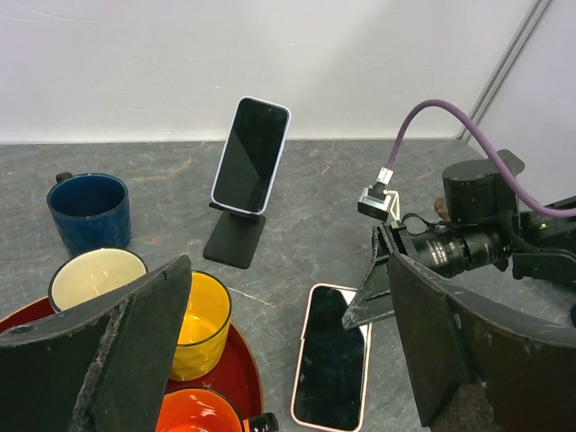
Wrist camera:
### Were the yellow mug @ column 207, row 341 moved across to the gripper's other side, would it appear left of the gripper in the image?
no

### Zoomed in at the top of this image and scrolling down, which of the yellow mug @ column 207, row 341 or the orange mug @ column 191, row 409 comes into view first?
the yellow mug

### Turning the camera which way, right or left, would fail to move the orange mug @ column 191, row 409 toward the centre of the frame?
right

